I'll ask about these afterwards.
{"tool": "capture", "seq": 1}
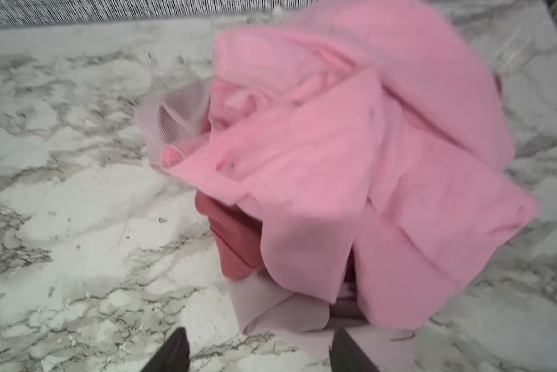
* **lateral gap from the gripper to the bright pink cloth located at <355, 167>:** Right 5.1 cm
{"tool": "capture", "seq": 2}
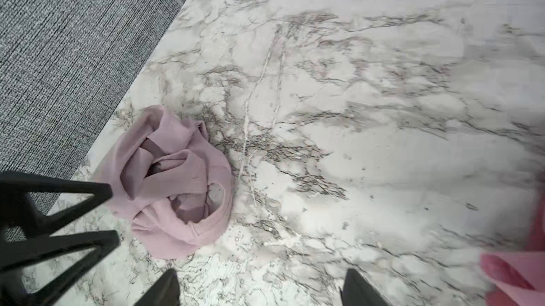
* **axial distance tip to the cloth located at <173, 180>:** 20.7 cm
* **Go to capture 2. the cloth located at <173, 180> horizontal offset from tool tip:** Left 11.8 cm
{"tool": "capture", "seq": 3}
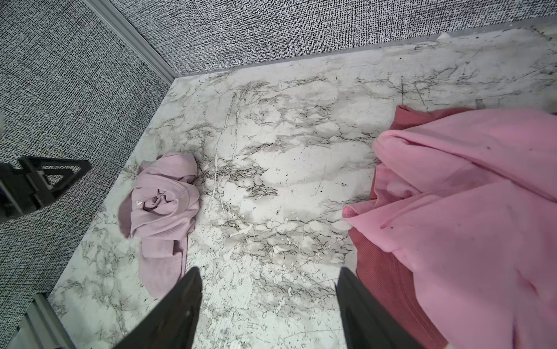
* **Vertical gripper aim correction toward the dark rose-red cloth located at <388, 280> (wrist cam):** Down
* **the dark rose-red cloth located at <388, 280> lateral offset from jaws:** Right 13.3 cm
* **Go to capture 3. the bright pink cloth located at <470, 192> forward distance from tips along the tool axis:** 6.5 cm
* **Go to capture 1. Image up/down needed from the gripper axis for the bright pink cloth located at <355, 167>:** Up
